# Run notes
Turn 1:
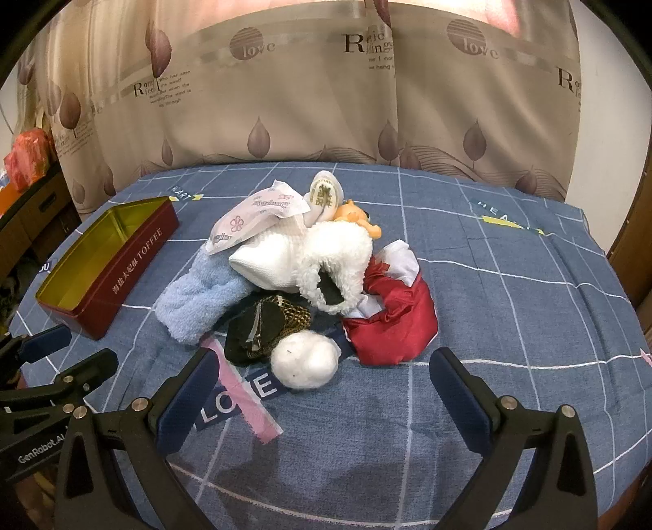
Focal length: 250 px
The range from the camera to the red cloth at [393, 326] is 17 cm.
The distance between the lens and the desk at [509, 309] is 21 cm.
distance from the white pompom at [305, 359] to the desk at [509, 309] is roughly 21 cm
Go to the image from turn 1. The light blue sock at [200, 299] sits 19 cm from the camera.
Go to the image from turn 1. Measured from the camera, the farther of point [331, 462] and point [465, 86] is point [465, 86].
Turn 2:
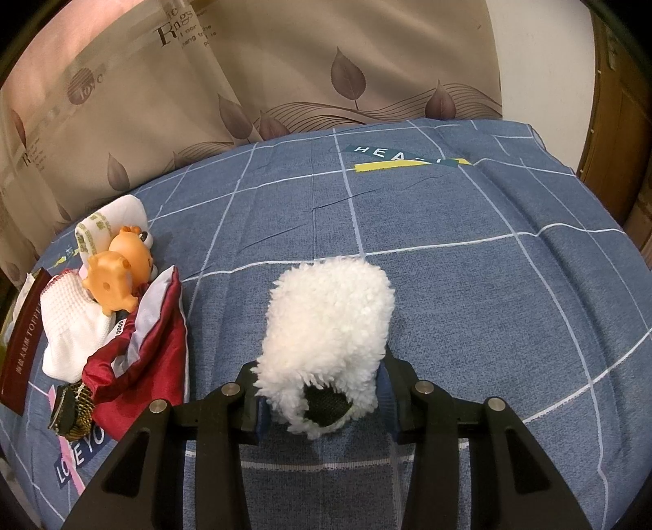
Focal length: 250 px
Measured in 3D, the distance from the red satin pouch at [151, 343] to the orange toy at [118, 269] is 7 cm.
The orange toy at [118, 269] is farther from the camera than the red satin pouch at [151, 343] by 2 cm.
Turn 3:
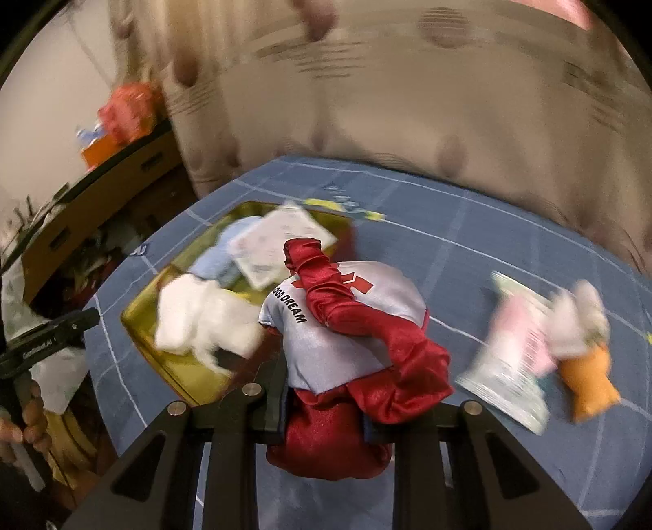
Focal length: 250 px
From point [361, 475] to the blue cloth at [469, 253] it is 27 cm.
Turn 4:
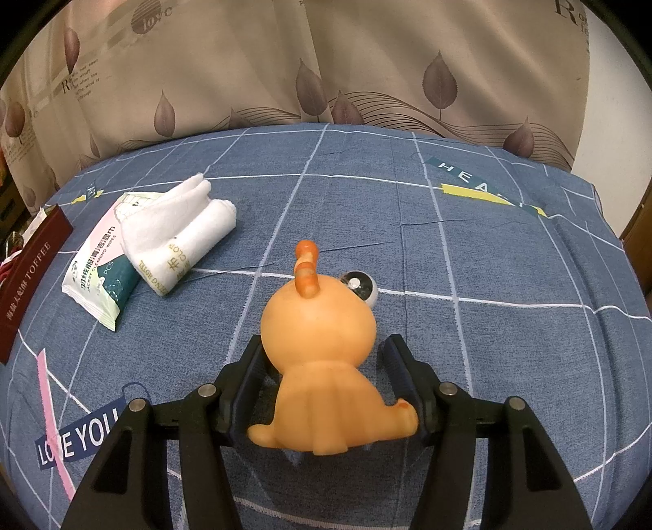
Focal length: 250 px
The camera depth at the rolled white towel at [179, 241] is 14 cm.
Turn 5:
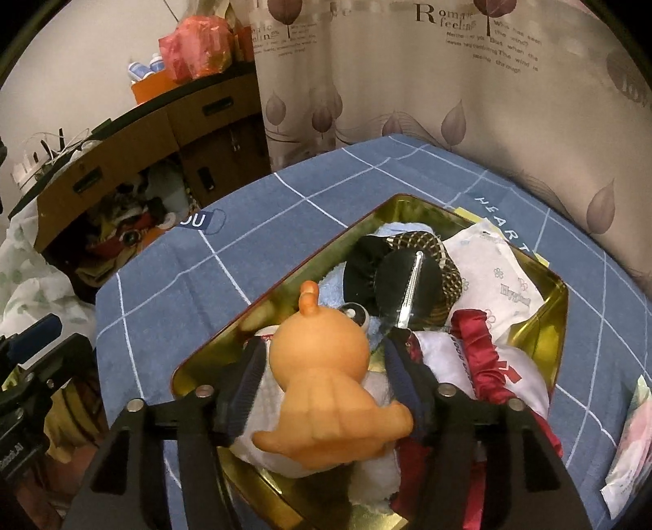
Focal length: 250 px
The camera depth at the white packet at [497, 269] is 14 cm.
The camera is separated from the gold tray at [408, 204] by 20 cm.
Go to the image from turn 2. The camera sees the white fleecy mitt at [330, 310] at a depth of 9 cm.
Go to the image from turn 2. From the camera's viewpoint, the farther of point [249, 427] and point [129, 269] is point [129, 269].
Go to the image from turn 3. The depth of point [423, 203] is 35 cm.
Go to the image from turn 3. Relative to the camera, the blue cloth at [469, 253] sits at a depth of 27 cm.
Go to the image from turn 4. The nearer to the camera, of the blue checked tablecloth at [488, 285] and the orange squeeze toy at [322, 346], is the orange squeeze toy.
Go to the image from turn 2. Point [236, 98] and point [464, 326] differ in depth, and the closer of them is point [464, 326].
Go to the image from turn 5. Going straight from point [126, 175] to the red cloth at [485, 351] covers 77 cm.
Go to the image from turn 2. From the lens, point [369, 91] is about 31 cm away.
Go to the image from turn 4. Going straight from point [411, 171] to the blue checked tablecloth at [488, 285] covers 14 cm.
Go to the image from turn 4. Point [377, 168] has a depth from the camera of 23 cm.
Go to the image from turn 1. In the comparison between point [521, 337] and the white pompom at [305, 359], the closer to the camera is the white pompom at [305, 359].
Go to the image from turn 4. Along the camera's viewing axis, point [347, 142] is 27 cm out.
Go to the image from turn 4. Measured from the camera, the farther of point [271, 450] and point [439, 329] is point [439, 329].
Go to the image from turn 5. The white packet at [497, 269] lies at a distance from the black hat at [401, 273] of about 8 cm.
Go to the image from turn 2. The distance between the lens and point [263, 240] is 19 cm.
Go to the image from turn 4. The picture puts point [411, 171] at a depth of 23 cm.
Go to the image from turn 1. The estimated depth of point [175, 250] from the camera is 30 cm.
